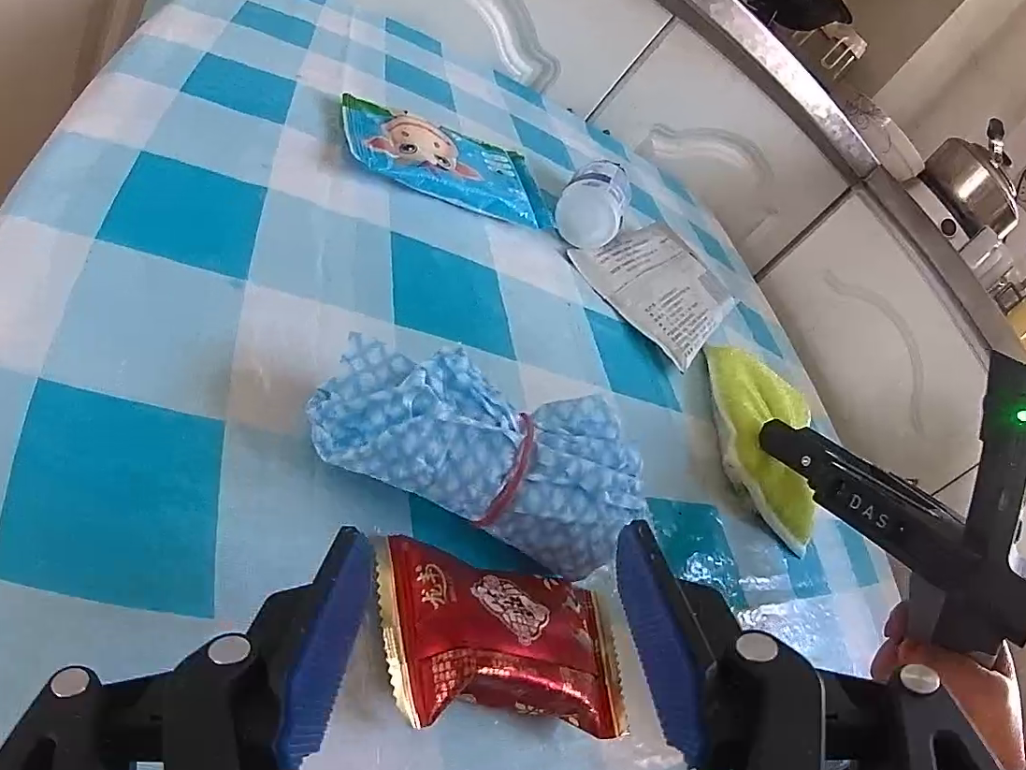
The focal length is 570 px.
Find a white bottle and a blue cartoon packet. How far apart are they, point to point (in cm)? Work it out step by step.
White bottle: at (593, 208), depth: about 31.4 cm
Blue cartoon packet: at (439, 161), depth: about 27.7 cm
Offset in the image plane: about 8.6 cm
Depth offset = 31.4 - 27.7 = 3.7 cm
Total distance = sqrt(offset in the image plane^2 + depth offset^2) = sqrt(8.6^2 + 3.7^2) = 9.4 cm
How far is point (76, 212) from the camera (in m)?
0.148
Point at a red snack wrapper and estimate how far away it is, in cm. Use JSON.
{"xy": [504, 638], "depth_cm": 14.0}
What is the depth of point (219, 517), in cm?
13.1
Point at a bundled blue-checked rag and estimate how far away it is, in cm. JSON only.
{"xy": [485, 446], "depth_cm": 15.0}
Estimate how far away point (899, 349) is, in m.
0.604
